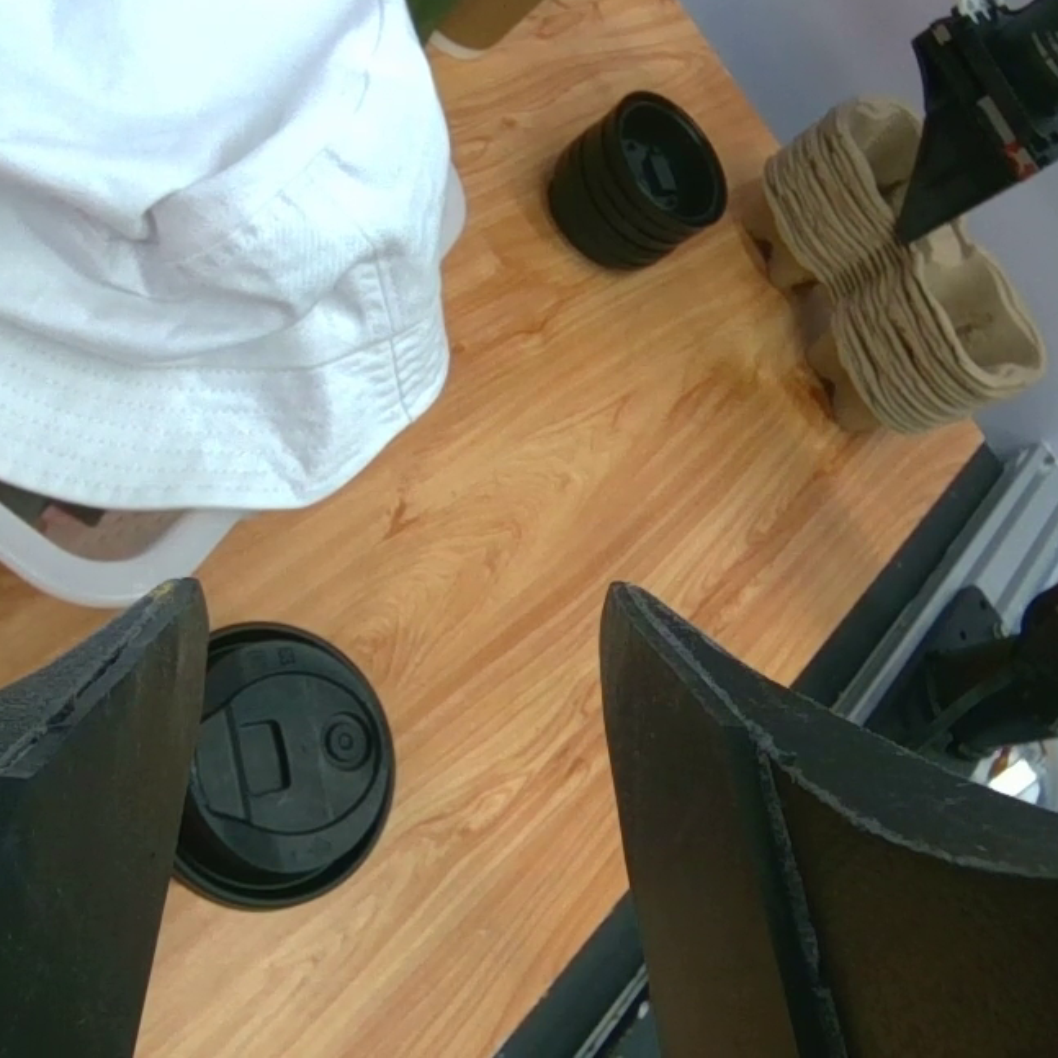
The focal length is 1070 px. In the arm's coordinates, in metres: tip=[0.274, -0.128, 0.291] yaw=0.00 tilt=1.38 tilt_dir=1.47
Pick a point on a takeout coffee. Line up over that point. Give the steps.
Takeout coffee: at (291, 766)
Spot straight below the gripper: (26, 856)
Offset right in the picture ~ 0.057 m
Offset up in the picture ~ 0.020 m
Picture right, in the arm's axes = (cos(yaw), sin(yaw)) = (cos(0.00), sin(0.00)) = (1.000, 0.000)
Picture up, in the arm's axes = (-sin(yaw), cos(yaw)) = (0.000, 1.000)
Move = offset right * picture right + offset up * picture up = 0.057 * (1.000, 0.000) + 0.020 * (0.000, 1.000) = (0.057, 0.020) m
Target = tip + move = (0.274, -0.128) + (0.057, 0.020) = (0.331, -0.108) m
Distance to move = sqrt(0.057**2 + 0.020**2) = 0.060 m
Already lined up (within 0.02 m)? 0.060 >= 0.02, so no
